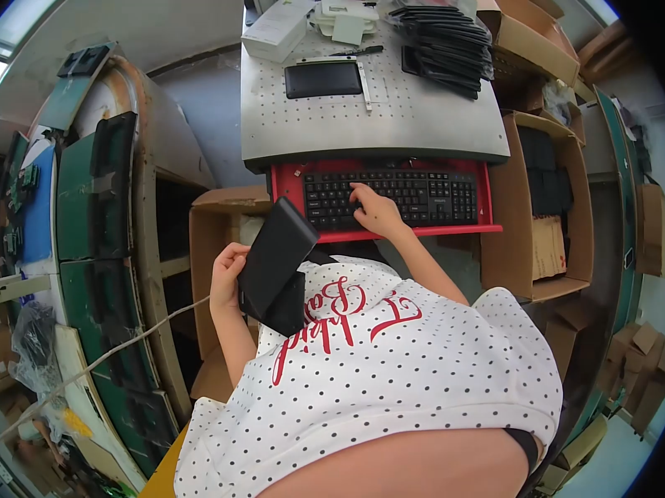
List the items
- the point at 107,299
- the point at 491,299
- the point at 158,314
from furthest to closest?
the point at 158,314
the point at 107,299
the point at 491,299

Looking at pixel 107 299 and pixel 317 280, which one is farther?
pixel 107 299

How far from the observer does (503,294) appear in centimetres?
27.8

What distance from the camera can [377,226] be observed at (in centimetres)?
45.8

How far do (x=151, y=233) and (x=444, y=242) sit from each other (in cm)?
130.4

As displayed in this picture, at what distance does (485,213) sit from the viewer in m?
0.600

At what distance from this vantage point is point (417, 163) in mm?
580

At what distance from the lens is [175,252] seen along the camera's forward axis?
2185 millimetres

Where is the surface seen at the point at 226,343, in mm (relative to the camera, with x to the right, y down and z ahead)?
(-174, 157, 374)

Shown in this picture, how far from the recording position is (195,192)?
7.490ft

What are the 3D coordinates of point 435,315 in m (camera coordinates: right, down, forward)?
(0.118, 0.075, 0.267)

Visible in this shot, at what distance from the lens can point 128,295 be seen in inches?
19.24

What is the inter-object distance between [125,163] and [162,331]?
19.92 inches

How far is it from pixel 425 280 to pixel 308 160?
37.1 cm

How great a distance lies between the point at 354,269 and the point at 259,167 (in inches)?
12.45

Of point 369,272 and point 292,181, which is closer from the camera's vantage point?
point 369,272

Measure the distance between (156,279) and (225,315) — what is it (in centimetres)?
44.1

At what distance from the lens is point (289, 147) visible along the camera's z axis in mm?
491

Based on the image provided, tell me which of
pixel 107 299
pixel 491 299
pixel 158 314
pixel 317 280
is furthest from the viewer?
pixel 158 314

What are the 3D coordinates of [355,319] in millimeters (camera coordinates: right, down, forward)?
(24, 71, 251)

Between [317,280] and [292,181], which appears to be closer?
[317,280]

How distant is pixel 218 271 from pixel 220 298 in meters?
0.042

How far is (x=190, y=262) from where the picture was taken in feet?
2.821
